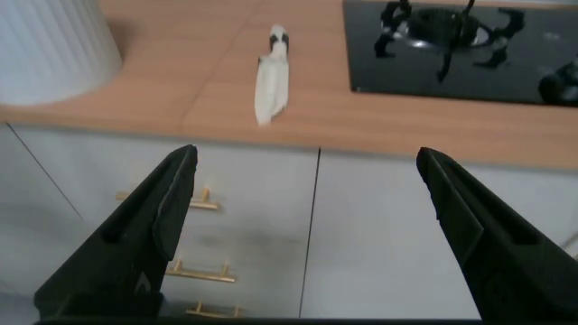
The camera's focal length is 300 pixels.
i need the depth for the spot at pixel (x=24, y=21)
I'd say 29.8 cm.

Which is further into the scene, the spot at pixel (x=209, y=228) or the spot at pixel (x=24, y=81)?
The spot at pixel (x=209, y=228) lies farther out.

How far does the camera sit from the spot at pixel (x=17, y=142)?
40.5 cm, roughly.

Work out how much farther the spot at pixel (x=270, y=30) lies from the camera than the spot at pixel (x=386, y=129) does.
The spot at pixel (x=270, y=30) sits 16.0 cm further back.

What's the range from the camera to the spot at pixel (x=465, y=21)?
It's 49.7 cm away.

